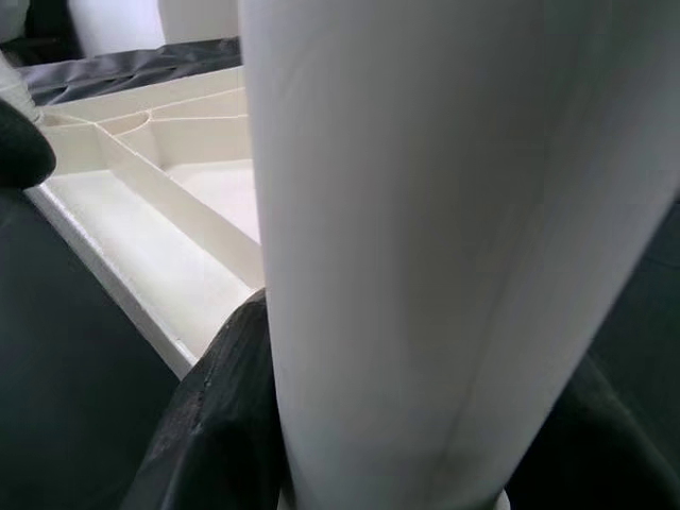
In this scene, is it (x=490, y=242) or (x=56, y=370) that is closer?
(x=490, y=242)

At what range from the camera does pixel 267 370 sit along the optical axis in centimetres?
6.1

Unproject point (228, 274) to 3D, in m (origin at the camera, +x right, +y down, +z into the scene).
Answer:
(-0.050, 0.013, 0.197)

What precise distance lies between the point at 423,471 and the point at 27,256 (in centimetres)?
23.6

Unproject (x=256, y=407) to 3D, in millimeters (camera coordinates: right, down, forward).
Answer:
(-11, 21, 57)

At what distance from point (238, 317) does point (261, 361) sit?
1.2 centimetres

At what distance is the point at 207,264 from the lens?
0.204 meters

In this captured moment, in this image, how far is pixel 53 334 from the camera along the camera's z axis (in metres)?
0.179

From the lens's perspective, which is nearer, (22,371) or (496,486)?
(496,486)

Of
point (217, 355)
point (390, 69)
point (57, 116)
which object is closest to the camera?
point (390, 69)

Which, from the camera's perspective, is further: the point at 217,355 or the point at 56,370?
the point at 56,370

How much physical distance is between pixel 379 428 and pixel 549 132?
1.50 inches

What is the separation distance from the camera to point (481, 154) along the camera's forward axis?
0.042 meters

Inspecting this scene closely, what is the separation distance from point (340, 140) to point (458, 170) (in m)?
0.012

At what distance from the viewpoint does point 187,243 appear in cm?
21.9

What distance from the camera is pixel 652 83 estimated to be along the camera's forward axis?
0.040 metres

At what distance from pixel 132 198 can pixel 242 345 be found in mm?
227

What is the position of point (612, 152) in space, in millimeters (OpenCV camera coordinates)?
(27, -9, 42)

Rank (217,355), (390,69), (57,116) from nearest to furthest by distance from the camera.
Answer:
(390,69)
(217,355)
(57,116)

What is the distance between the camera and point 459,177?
0.043 m

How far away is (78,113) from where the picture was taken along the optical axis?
0.972 ft

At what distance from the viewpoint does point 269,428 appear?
5.8 centimetres

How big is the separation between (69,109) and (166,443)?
314 millimetres
